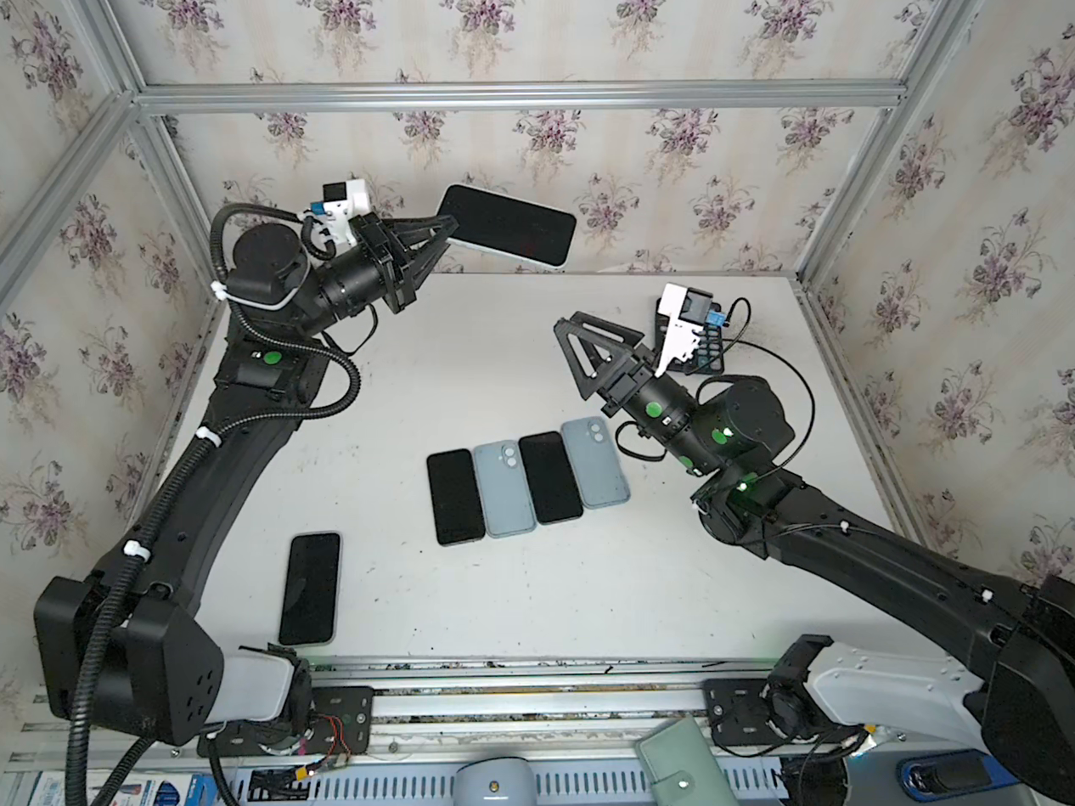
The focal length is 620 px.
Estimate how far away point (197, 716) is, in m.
0.437
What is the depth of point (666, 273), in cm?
129.1
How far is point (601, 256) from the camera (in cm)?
126.6
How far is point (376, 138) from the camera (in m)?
1.084
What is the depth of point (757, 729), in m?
0.735
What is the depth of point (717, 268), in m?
1.292
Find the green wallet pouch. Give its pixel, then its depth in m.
(680, 766), 0.708 m
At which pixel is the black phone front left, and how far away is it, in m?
(308, 616), 0.807 m
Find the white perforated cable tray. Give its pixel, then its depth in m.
(596, 780), 0.710 m
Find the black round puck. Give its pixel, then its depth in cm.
(818, 781), 72.0 cm
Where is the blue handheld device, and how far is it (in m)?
(937, 777), 0.664 m
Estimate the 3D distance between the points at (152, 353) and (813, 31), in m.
1.147
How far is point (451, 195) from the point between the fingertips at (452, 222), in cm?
3.9
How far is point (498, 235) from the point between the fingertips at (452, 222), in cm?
5.1
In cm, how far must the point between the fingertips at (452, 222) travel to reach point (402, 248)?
7.1
